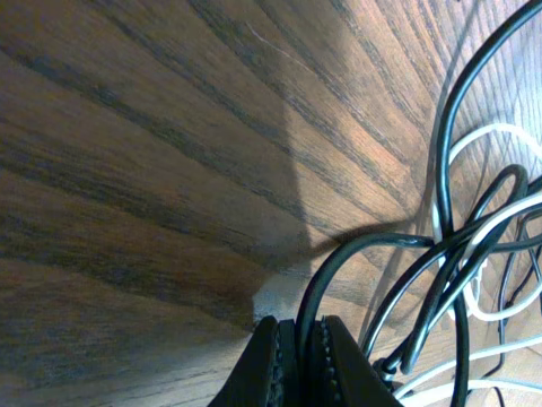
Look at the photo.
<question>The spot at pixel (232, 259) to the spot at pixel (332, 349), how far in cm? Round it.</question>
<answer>3 centimetres</answer>
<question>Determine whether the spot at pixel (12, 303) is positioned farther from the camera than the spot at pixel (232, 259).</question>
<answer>no</answer>
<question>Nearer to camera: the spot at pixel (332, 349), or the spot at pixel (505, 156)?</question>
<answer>the spot at pixel (332, 349)</answer>
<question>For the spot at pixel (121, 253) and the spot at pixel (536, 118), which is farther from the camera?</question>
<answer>the spot at pixel (536, 118)</answer>
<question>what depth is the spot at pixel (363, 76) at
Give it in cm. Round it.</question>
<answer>9 centimetres</answer>
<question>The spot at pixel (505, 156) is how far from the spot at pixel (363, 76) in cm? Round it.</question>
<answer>15 centimetres</answer>
